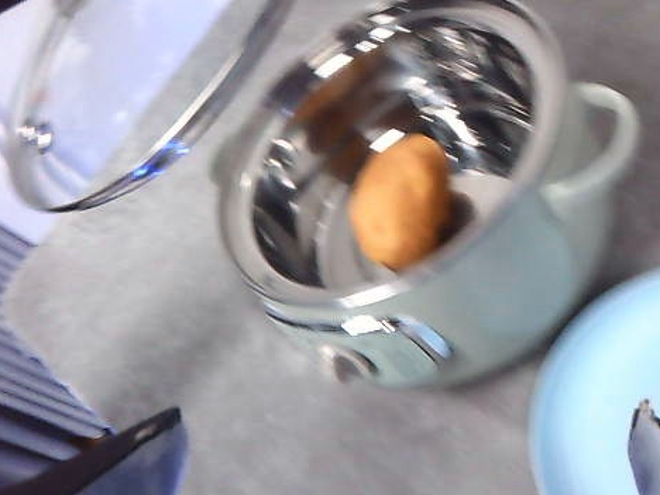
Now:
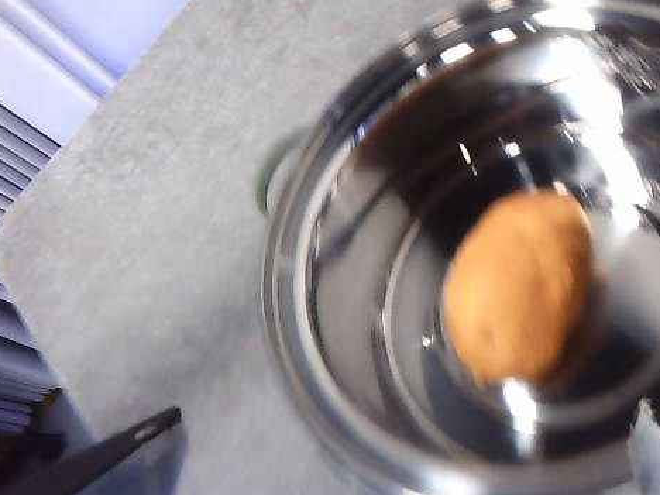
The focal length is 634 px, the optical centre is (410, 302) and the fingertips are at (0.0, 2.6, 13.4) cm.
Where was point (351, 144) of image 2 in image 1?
[280, 118]
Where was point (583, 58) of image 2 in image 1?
[419, 58]
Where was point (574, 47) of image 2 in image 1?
[412, 50]
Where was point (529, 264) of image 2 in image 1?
[400, 176]
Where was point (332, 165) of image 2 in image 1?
[266, 134]
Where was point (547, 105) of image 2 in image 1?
[410, 97]
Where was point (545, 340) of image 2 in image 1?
[419, 227]
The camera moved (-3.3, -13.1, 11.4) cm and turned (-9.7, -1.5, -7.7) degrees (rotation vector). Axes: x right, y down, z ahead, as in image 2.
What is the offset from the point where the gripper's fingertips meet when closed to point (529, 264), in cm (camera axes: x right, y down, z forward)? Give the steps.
Same point in image 1: (400, 176)
Lens distortion: small
With the camera's turn undone = (400, 176) rotated by (9.7, 1.5, 7.7) degrees = (442, 61)
Disparity in y = 61 - 264 = -203 px
Pixels from centre = 61 - 302 = -241 px
Depth = (focal length * move down - pixels from centre * move ahead) / disparity = (634 * (-13.1) - (-241) * 11.4) / (-203) = (-8305.4 - (-2747.4)) / (-203) = -5558 / (-203) = 27.4 cm
Right of the camera = (x - centre x) * depth / focal length = (529 - 410) * 27.4 / 634 = 5.1 cm
Down from the camera = (y - centre y) * depth / focal length = (264 - 302) * 27.4 / 634 = -1.6 cm
Offset = (right, down, depth) - fingertips = (5.1, -1.6, 27.4) - (0.0, 2.6, 13.4) = (5.1, -4.2, 14.0) cm
Between the fingers? no
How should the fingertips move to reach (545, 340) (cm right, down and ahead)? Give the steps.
Same point in image 1: (419, 227)
Lens distortion: small
With the camera's turn undone = (419, 227) rotated by (9.7, 1.5, 7.7) degrees = (454, 118)
Disparity in y = 118 - 340 = -222 px
Pixels from centre = 118 - 302 = -184 px
Depth = (focal length * move down - pixels from centre * move ahead) / disparity = (634 * (-13.1) - (-184) * 11.4) / (-222) = (-8305.4 - (-2097.6)) / (-222) = -6207.8 / (-222) = 28.0 cm
Right of the camera = (x - centre x) * depth / focal length = (545 - 410) * 28.0 / 634 = 6.0 cm
Down from the camera = (y - centre y) * depth / focal length = (340 - 302) * 28.0 / 634 = 1.7 cm
Offset = (right, down, depth) - fingertips = (6.0, 1.7, 28.0) - (0.0, 2.6, 13.4) = (6.0, -0.9, 14.6) cm
Between the fingers? no
